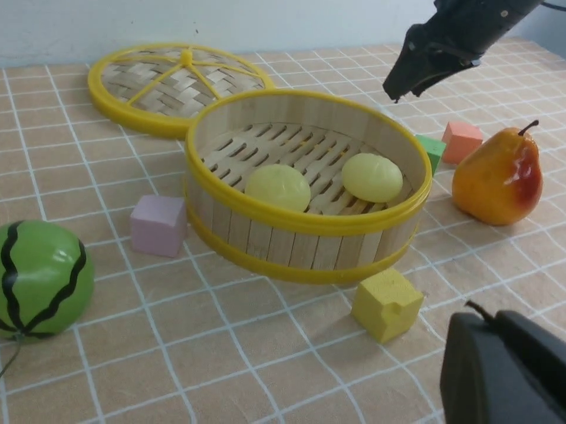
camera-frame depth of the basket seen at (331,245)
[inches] Roughly 16.2 inches
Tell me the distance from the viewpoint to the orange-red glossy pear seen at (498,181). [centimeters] Roughly 49.1 centimeters
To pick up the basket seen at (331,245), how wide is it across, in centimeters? Roughly 19.5 centimeters
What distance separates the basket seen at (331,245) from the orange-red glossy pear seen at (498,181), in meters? Roughly 0.187 meters
